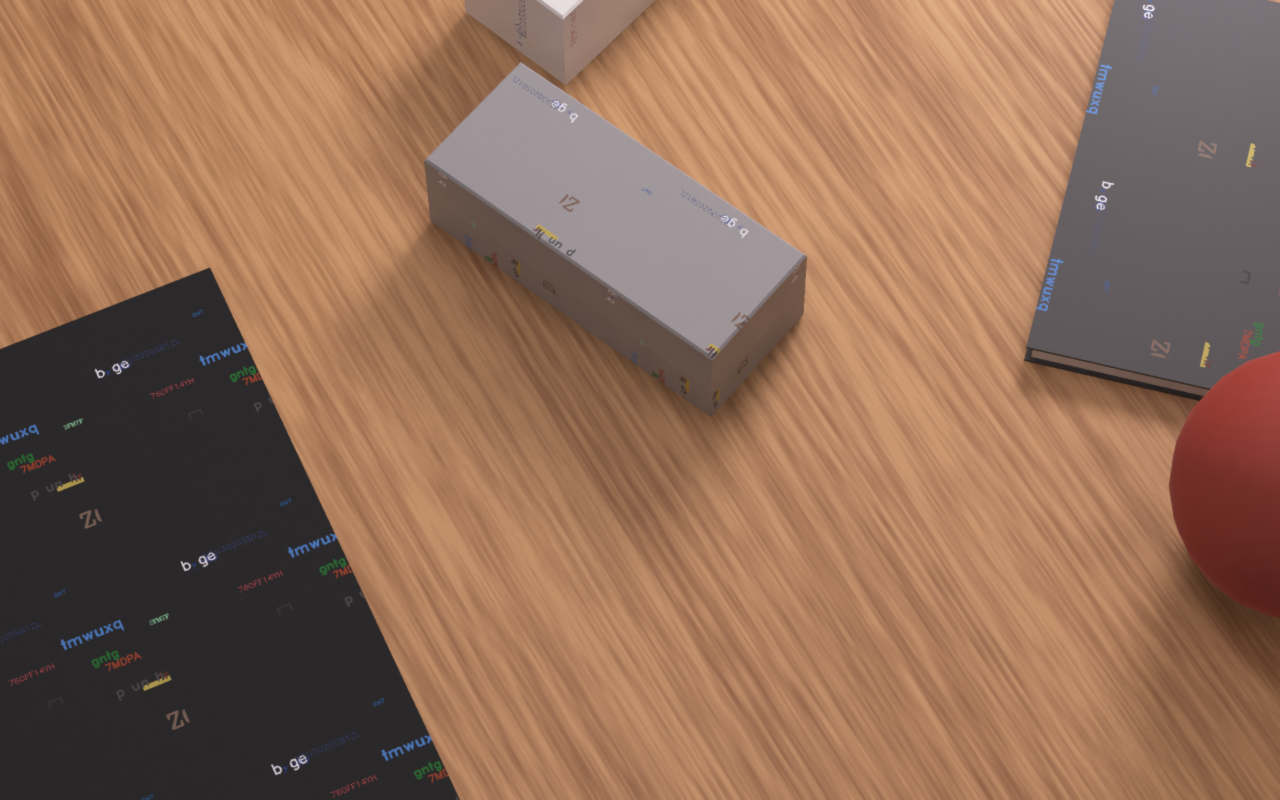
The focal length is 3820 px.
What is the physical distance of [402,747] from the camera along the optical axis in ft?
3.635

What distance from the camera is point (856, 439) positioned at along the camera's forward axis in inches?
46.74

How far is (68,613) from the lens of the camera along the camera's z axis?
44.47 inches

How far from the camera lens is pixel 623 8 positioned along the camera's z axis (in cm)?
124.9

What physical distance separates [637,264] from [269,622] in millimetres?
159

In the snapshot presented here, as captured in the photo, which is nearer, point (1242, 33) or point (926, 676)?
point (926, 676)

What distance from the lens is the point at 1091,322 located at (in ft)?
3.924

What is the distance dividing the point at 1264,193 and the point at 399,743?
13.15 inches

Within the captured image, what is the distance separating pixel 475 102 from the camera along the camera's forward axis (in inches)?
49.14

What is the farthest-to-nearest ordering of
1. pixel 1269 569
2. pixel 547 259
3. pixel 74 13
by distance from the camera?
pixel 74 13 > pixel 547 259 > pixel 1269 569

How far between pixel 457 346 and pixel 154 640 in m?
0.146

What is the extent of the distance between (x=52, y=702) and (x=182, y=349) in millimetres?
122

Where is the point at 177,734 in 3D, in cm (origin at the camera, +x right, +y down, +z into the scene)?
(-13.4, 9.7, 111.1)

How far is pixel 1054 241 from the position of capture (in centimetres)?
121.0

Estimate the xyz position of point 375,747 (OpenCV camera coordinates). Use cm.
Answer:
(-7.7, 10.1, 110.8)

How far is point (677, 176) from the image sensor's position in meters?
1.189

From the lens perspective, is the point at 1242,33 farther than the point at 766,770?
Yes
